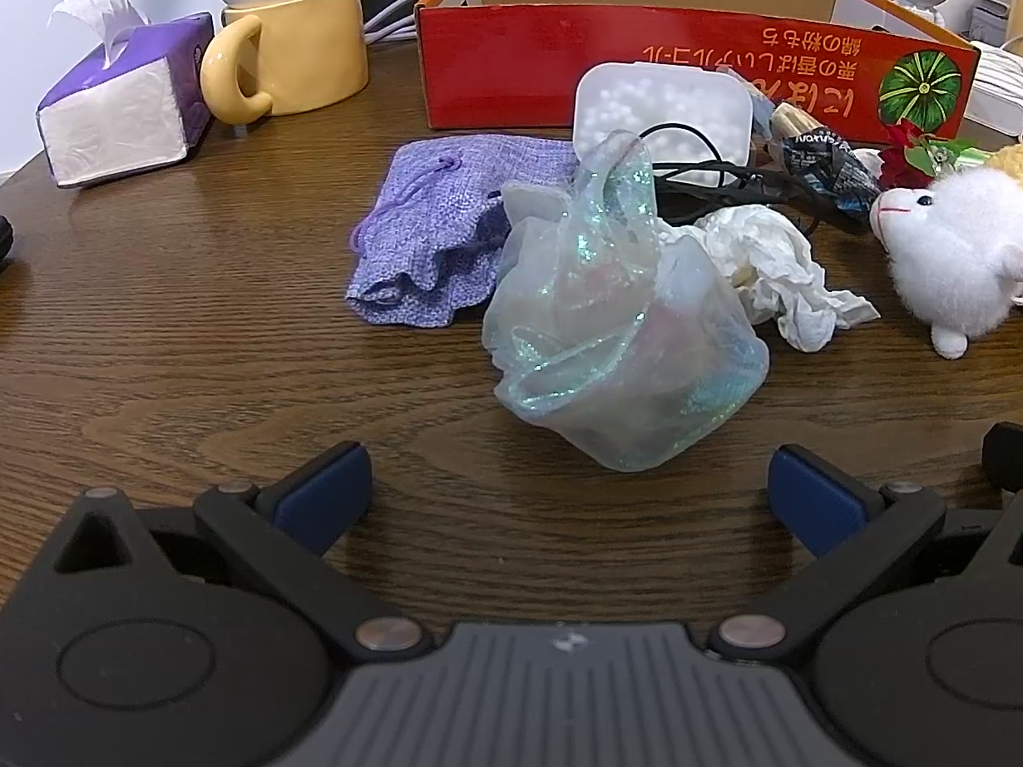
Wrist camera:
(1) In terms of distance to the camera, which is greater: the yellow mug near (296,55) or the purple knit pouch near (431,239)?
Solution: The yellow mug.
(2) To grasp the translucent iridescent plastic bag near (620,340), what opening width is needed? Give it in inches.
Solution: 2.3 in.
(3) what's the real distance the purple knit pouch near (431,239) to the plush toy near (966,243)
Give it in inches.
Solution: 7.5 in.
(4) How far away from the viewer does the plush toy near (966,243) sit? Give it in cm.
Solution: 19.3 cm.
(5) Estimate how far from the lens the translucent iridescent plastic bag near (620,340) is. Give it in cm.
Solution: 14.3 cm.
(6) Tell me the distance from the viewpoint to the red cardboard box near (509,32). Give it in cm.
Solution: 30.3 cm.
